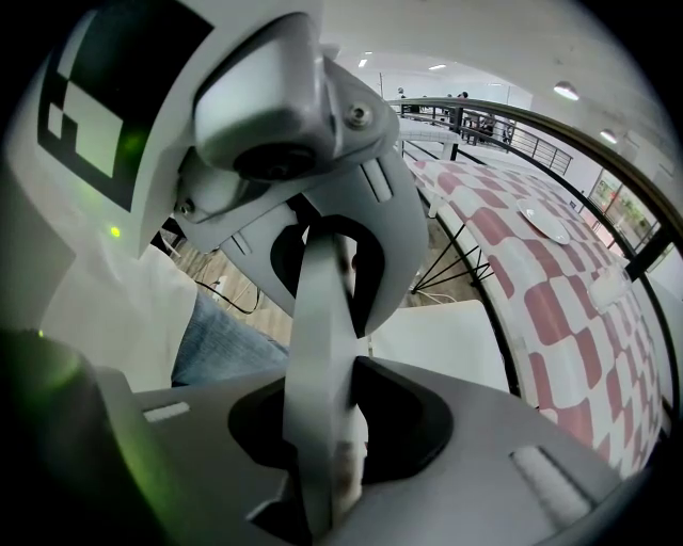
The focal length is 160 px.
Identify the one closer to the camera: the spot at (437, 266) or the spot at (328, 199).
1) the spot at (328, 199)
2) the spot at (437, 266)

1

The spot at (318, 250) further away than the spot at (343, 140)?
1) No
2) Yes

2

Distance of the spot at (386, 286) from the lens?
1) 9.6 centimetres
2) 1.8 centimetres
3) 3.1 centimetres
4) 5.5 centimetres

1

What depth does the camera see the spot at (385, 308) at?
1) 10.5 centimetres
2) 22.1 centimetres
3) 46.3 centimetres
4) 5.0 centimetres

1

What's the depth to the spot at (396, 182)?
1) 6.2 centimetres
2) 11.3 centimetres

1

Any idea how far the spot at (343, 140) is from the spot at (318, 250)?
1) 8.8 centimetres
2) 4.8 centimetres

2

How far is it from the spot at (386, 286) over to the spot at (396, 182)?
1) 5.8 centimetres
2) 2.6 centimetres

1

